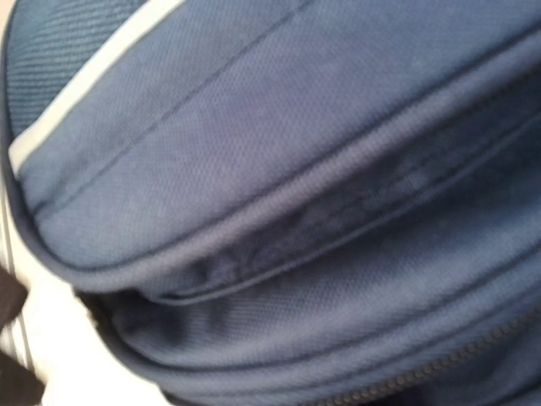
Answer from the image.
range to pixel column 66, row 374 - 24.0cm.
range to pixel column 32, row 384 - 11.6cm.
range to pixel column 100, row 361 - 22.7cm.
range to pixel column 51, row 337 - 25.5cm.
range to pixel column 91, row 351 - 23.3cm.
range to pixel column 23, row 336 - 27.2cm.
range to pixel column 34, row 349 - 26.2cm.
